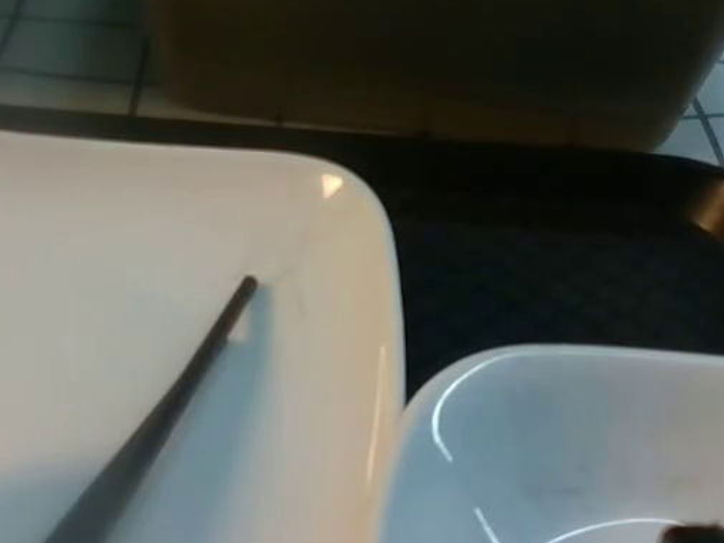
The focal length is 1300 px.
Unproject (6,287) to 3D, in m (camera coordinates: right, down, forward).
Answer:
(-0.095, 0.004, 0.348)

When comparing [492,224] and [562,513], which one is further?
[492,224]

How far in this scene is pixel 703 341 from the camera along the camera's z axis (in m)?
0.36

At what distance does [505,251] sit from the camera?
0.38m

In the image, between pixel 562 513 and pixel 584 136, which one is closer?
pixel 562 513

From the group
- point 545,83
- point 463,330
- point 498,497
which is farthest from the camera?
point 545,83

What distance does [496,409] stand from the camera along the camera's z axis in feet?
0.97

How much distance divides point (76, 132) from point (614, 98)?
169 millimetres

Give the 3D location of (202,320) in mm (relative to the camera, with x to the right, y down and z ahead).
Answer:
(-42, 13, 344)

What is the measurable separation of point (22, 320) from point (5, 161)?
57mm

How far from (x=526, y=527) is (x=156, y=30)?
20.2 centimetres

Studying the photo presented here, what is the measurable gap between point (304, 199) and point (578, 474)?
0.11 metres

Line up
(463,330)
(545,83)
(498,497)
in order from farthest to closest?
(545,83), (463,330), (498,497)

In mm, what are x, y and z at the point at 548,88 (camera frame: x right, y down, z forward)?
(59, -58, 414)

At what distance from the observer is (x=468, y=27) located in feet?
1.29

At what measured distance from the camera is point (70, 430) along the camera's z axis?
1.018 ft

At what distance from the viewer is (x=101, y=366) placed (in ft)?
1.08

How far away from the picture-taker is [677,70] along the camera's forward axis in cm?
40.5

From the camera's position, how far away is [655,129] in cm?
42.9

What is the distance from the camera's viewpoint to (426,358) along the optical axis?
1.126ft

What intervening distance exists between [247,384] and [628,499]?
0.10 m
